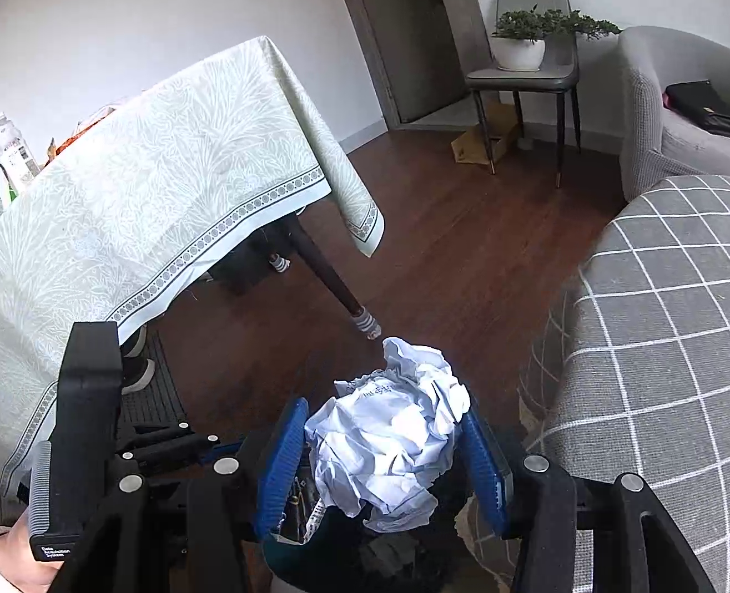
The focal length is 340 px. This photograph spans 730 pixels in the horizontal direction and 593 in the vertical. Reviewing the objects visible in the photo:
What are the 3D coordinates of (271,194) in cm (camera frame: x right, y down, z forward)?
(-14.3, -15.6, 49.0)

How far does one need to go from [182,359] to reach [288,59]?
1.638 metres

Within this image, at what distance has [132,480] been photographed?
0.209ft

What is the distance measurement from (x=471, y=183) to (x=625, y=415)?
1.341 meters

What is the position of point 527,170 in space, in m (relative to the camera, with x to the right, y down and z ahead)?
(0.674, -0.538, 1.251)

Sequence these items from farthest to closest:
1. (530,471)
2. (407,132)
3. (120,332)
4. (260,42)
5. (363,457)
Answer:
(407,132), (120,332), (260,42), (363,457), (530,471)

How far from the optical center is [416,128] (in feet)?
6.676

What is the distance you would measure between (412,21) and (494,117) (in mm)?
1191

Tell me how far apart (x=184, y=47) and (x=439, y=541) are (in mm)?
2056

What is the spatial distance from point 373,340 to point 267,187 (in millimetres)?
505

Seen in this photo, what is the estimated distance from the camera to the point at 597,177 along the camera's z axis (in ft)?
3.529

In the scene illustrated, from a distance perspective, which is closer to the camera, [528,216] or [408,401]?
[408,401]

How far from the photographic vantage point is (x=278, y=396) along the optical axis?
836 millimetres

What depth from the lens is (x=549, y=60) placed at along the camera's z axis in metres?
1.003

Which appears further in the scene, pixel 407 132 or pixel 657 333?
pixel 407 132

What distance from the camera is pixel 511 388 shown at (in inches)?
25.59

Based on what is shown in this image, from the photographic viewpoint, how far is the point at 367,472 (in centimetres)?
9.3

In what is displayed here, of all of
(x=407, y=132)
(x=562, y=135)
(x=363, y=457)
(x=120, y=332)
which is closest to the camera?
(x=363, y=457)

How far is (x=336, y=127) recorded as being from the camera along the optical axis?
1.935 metres

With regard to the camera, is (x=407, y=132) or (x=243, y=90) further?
(x=407, y=132)

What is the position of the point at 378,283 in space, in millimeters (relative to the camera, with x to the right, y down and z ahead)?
(41, -38, 1021)

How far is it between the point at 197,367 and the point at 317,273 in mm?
612

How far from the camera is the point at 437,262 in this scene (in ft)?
3.298
